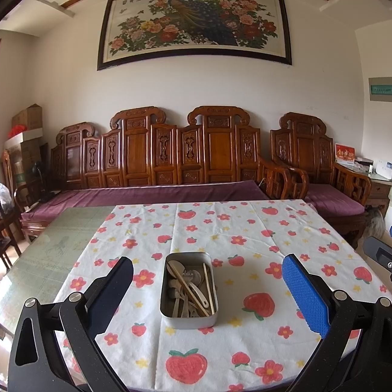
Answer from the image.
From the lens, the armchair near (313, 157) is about 1.45 meters away.
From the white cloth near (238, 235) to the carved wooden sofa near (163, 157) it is 1.07 meters.
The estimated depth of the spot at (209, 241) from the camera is 0.63 meters.
